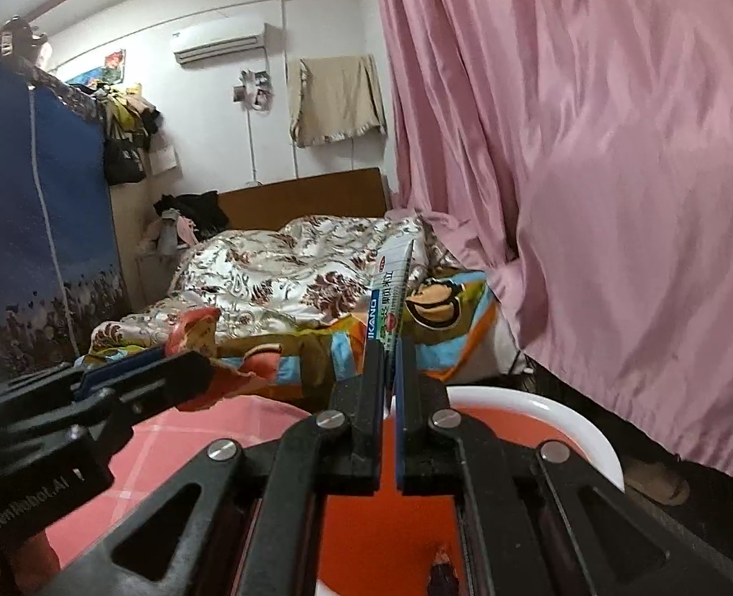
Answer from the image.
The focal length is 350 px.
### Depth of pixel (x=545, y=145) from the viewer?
568 mm.

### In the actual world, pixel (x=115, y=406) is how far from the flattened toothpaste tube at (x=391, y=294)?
112 mm.

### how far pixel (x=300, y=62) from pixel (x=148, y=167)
1526 mm.

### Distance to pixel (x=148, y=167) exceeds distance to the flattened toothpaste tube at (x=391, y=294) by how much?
2173 mm.

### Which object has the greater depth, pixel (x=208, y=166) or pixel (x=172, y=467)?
Pixel (x=208, y=166).

